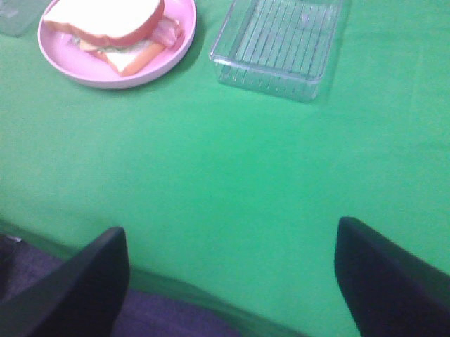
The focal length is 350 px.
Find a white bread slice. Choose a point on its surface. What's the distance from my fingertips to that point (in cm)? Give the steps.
Where the fingertips would meet: pixel (225, 247), depth ≈ 12.0 cm
White bread slice: pixel (103, 22), depth ≈ 43.3 cm
Ahead = object depth - fingertip depth = 43.3 - 12.0 = 31.3 cm
Right of the fingertips ≈ -14.8 cm
Down from the fingertips ≈ -19.4 cm
Distance = sqrt(ahead^2 + right^2 + down^2) = sqrt(31.3^2 + (-14.8)^2 + (-19.4)^2) = 39.7 cm
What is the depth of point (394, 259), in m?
0.09
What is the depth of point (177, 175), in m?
0.39
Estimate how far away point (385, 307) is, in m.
0.09
